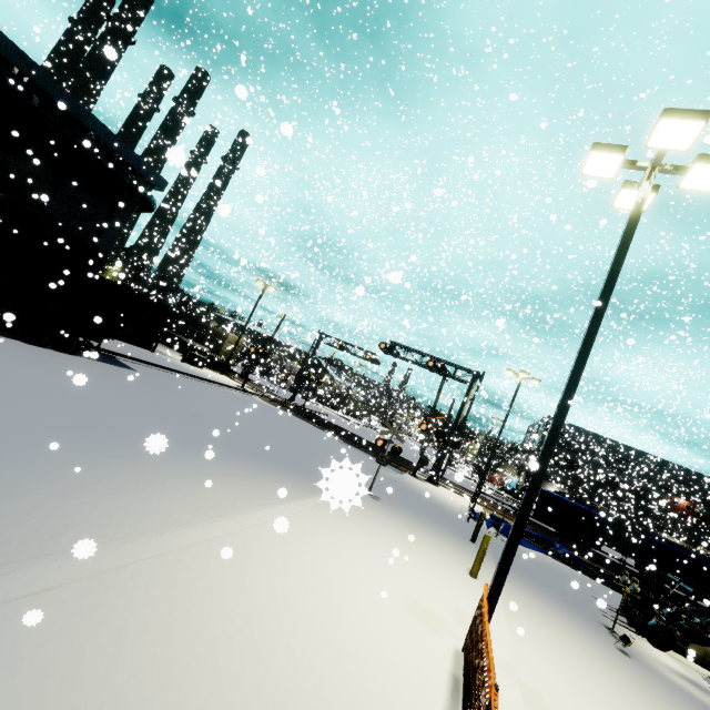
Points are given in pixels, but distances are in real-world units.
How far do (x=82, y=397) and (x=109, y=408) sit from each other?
80cm

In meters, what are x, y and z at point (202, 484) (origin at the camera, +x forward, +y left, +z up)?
(8.30, 3.57, -3.02)

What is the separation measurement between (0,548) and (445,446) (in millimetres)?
24586

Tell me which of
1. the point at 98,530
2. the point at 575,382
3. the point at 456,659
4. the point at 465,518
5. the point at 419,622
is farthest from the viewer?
the point at 465,518

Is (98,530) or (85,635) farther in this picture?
(98,530)

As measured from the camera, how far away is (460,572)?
9523mm

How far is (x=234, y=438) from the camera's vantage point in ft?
45.4

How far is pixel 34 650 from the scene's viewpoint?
9.51 ft

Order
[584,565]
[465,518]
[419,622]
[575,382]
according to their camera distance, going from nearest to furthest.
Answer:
[419,622], [575,382], [465,518], [584,565]

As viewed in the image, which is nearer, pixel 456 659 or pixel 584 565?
pixel 456 659

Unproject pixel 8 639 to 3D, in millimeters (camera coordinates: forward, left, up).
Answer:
(2893, 2825, -2319)

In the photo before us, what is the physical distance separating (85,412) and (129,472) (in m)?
3.47

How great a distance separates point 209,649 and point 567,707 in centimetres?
615

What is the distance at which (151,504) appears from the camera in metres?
6.44

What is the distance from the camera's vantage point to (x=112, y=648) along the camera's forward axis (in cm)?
322

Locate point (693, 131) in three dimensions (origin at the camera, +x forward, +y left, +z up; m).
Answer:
(6.21, -5.93, 3.91)

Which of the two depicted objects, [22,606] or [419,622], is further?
[419,622]

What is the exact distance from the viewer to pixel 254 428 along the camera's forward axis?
57.4 ft

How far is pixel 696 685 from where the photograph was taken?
31.9 ft

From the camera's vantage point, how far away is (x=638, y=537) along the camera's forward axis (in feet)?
101

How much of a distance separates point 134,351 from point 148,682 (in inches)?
951

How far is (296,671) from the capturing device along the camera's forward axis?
3.88m

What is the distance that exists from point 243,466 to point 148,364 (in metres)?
14.3
